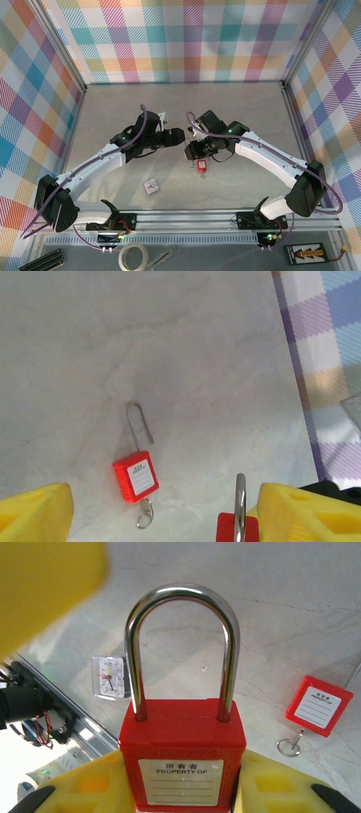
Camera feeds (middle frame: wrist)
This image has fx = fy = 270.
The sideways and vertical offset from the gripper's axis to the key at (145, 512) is 2.1 centimeters left and 18.4 centimeters down.
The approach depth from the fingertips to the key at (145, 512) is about 15.1 centimeters.
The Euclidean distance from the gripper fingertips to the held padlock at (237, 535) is 6.5 centimeters.
